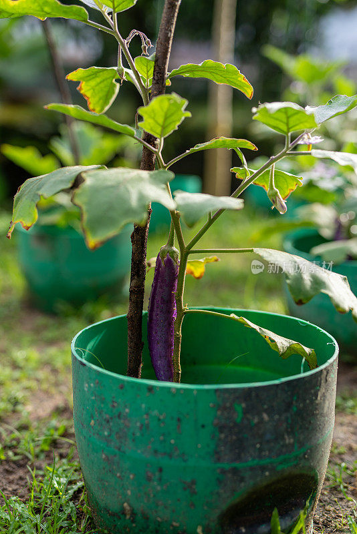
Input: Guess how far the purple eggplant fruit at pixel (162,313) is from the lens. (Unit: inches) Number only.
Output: 42.8
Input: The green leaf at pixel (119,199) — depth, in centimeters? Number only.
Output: 85.8
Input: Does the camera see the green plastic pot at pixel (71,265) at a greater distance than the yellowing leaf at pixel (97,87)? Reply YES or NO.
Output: YES
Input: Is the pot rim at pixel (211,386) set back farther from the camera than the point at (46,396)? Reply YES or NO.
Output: NO
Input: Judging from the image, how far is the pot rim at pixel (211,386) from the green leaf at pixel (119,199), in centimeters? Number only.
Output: 24.4
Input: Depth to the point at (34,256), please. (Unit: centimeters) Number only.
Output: 205.1
